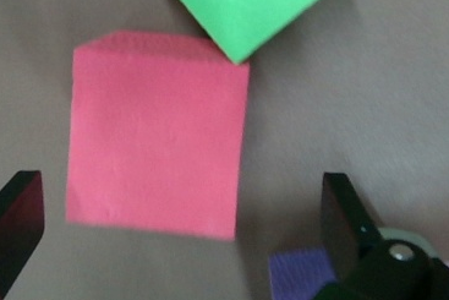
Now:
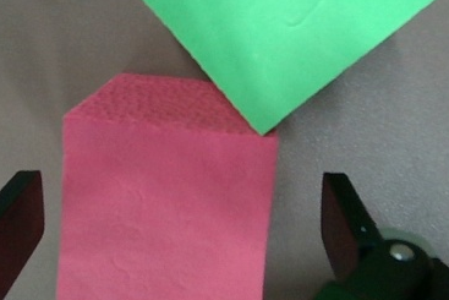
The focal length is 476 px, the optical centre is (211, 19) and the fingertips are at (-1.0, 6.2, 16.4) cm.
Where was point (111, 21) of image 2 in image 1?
out of view
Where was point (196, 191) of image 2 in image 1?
[182, 112]
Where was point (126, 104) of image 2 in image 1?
[125, 45]
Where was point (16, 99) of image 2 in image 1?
[25, 58]
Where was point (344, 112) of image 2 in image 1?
[311, 64]
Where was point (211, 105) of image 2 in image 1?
[195, 49]
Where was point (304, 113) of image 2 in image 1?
[277, 65]
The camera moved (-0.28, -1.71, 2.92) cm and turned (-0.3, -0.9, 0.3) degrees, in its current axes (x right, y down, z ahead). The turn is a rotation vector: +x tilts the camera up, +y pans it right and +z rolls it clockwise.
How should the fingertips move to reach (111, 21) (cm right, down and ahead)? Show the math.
In image 1: out of view, so can't triangulate
Estimated depth ~ 18.8 cm
Right of the camera = (x - centre x) * depth / focal length = (111 - 211) * 18.8 / 476 = -3.9 cm
Down from the camera = (y - centre y) * depth / focal length = (21 - 19) * 18.8 / 476 = 0.1 cm
From the fingertips = (right, down, depth) - fingertips = (-3.9, 0.1, 18.8) - (-1.0, 6.2, 16.4) = (-2.9, -6.1, 2.4) cm
Between the fingers? no
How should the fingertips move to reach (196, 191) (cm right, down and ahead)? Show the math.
In image 1: (182, 112)
Lens distortion: small
Without the rotation = (182, 112) rotated by (0.3, 0.9, -0.3) degrees = (190, 109)
Shift in y = 109 - 191 = -82 px
Pixels from centre = 109 - 19 = 90 px
Depth = (focal length * move down - pixels from centre * move ahead) / shift = (476 * (-1.71) - 90 * 2.92) / (-82) = (-813.96 - 262.8) / (-82) = -1076.76 / (-82) = 13.1 cm
Right of the camera = (x - centre x) * depth / focal length = (196 - 211) * 13.1 / 476 = -0.4 cm
Down from the camera = (y - centre y) * depth / focal length = (191 - 19) * 13.1 / 476 = 4.7 cm
From the fingertips = (right, down, depth) - fingertips = (-0.4, 4.7, 13.1) - (-1.0, 6.2, 16.4) = (0.6, -1.5, -3.3) cm
Between the fingers? maybe
